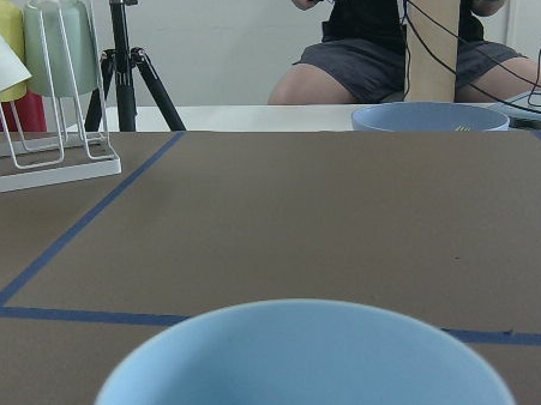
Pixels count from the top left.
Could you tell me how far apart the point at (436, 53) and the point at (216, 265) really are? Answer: about 968 mm
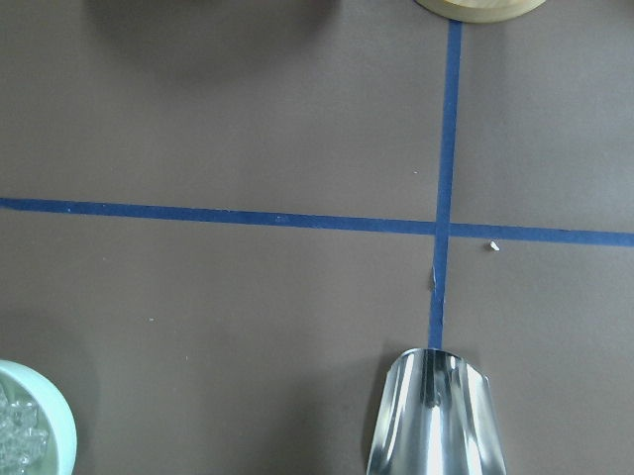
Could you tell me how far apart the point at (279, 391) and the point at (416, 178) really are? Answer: about 189 mm
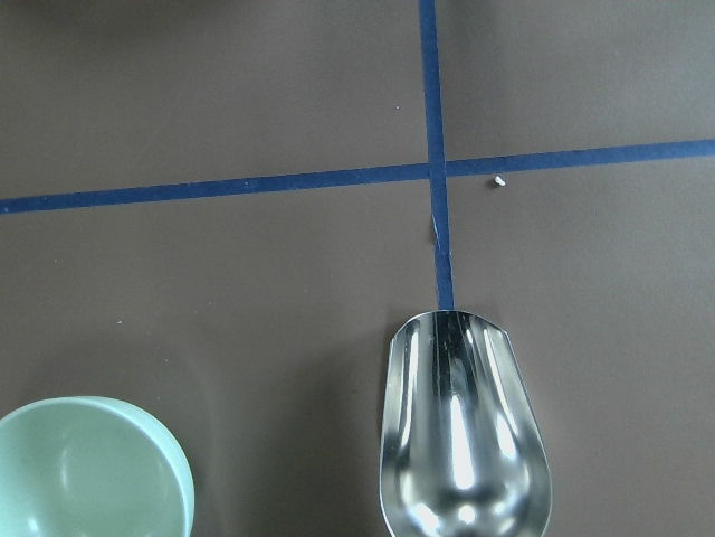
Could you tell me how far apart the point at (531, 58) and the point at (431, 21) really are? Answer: about 66 mm
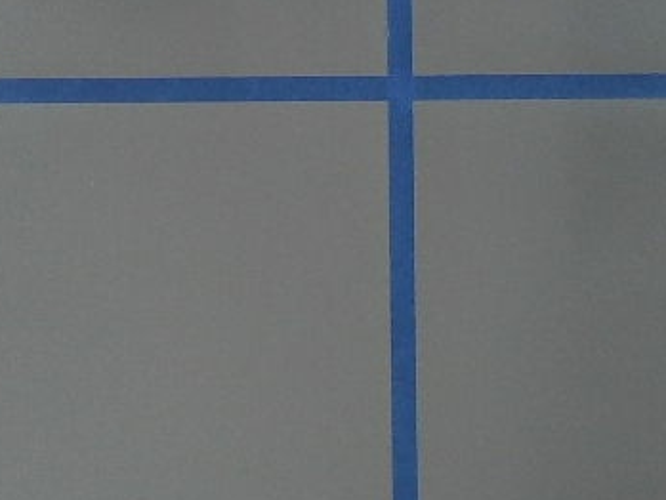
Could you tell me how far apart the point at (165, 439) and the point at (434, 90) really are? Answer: about 174 mm
